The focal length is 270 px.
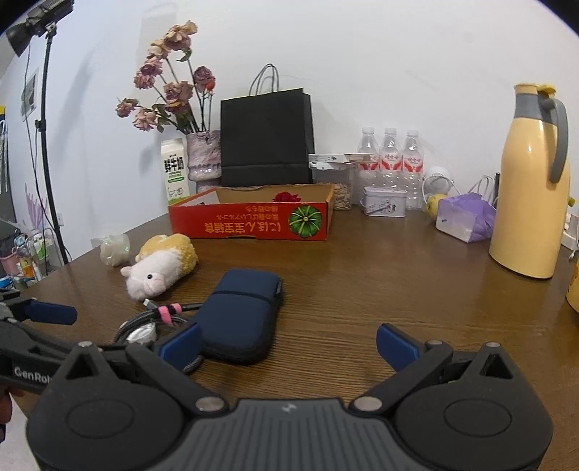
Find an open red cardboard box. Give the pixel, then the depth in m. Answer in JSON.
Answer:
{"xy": [250, 221], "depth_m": 0.491}

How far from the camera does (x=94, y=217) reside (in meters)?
1.13

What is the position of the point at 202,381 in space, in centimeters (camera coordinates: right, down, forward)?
(-7.2, 9.9, 19.9)

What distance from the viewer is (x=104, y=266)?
1.419 feet

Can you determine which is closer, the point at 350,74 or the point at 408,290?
the point at 408,290

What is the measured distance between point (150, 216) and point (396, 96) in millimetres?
1016

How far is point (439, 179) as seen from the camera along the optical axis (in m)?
0.61

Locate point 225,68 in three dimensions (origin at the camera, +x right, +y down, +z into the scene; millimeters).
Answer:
(-210, -628, 693)

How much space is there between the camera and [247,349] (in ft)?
0.67

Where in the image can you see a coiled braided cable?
(144, 319)

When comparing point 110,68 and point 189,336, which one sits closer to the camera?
point 189,336

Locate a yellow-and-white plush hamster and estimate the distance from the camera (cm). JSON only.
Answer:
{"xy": [161, 266], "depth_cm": 31.3}

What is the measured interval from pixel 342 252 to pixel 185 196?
1.821 feet

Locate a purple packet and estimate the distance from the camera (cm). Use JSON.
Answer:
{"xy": [466, 217], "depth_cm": 43.9}

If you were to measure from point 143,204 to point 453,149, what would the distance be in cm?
115.7

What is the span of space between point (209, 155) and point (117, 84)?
70.2 centimetres

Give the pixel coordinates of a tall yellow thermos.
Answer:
(532, 180)

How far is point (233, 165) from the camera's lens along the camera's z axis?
0.71m

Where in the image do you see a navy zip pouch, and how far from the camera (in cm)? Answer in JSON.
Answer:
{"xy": [242, 315], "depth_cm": 23.7}

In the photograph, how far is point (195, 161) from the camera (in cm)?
72.1

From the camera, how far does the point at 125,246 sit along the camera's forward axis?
41.3cm

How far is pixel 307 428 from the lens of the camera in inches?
1.91

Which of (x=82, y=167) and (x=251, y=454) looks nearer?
(x=251, y=454)
